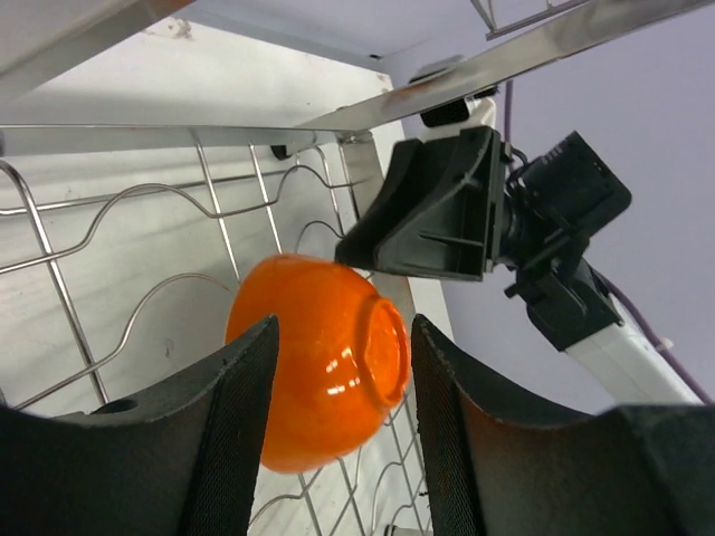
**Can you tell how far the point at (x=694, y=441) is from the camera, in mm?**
roughly 34 millimetres

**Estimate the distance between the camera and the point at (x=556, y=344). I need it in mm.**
roughly 367 millimetres

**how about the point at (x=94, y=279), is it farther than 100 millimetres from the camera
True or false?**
true

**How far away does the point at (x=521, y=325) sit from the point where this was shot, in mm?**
roughly 764 millimetres

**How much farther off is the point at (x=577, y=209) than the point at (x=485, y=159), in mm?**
roughly 55 millimetres

